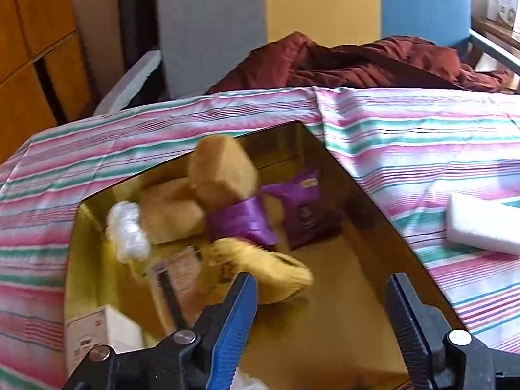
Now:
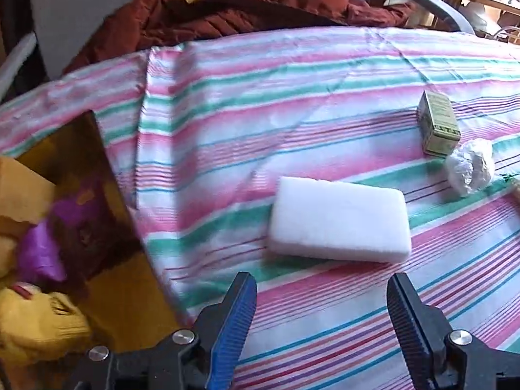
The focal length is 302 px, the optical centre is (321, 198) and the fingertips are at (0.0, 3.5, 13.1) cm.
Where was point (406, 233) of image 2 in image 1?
out of view
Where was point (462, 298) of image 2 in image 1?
out of view
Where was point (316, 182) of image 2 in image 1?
[475, 199]
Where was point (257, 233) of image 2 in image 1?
[436, 228]
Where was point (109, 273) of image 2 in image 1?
[312, 247]
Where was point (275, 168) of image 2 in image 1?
[441, 189]
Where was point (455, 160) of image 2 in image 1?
out of view
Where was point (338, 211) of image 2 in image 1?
[491, 218]
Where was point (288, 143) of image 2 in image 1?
[446, 174]
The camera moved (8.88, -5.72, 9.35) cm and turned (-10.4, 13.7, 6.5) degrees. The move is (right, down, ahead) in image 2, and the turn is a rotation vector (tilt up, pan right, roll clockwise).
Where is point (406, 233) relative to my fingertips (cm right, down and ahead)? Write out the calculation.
Same point in image 1: out of view, so can't triangulate
Depth by eye ≈ 20.4 cm
Right of the camera ≈ 6.0 cm
Down from the camera ≈ 2.4 cm
Offset = (right, down, depth) − fingertips = (6.0, 2.4, 20.4) − (0.0, 3.5, 13.1) = (6.0, -1.1, 7.3) cm
Between the fingers? no
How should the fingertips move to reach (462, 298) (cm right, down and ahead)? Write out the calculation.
Same point in image 1: out of view, so can't triangulate
Depth by eye ≈ 20.0 cm
Right of the camera ≈ 10.6 cm
Down from the camera ≈ 7.5 cm
Offset = (right, down, depth) − fingertips = (10.6, 7.5, 20.0) − (0.0, 3.5, 13.1) = (10.6, 4.0, 6.9) cm
Between the fingers? no
